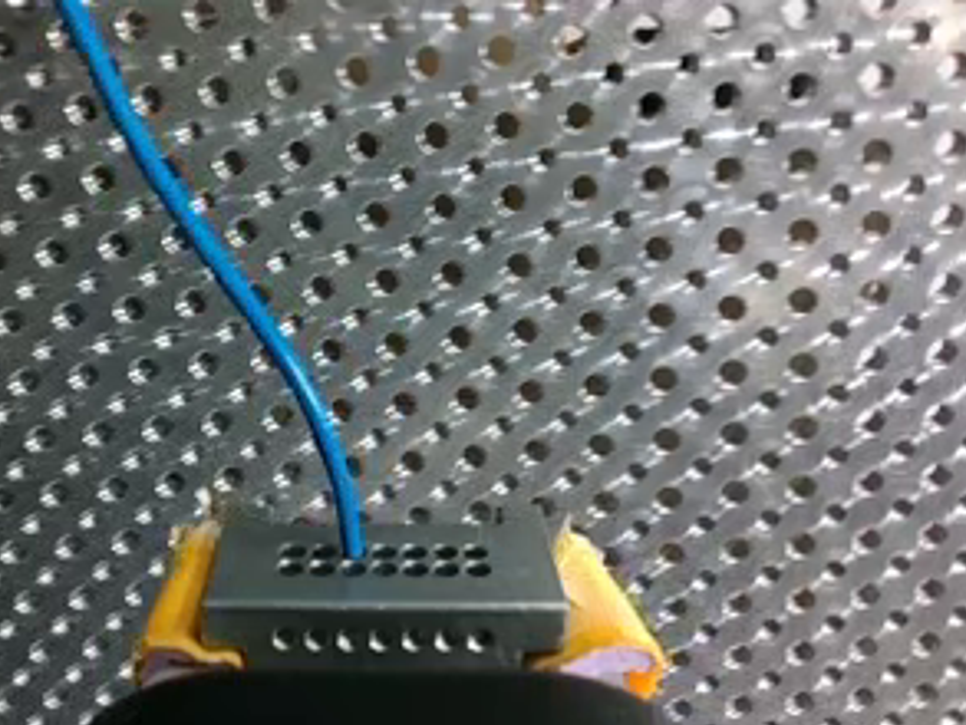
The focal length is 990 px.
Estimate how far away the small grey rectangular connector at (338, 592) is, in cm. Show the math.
Real size ≈ 4.0 cm
Opposite edges: (209, 588), (565, 600)
Size in the image = √((565 − 209)² + (600 − 588)²) = 356 px
Distance from the camera = focal length × real size ÷ size in the image = 990 × 4.0 ÷ 356 = 11.1 cm
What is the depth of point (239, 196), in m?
0.294
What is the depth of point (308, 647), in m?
0.112
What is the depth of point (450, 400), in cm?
31.0
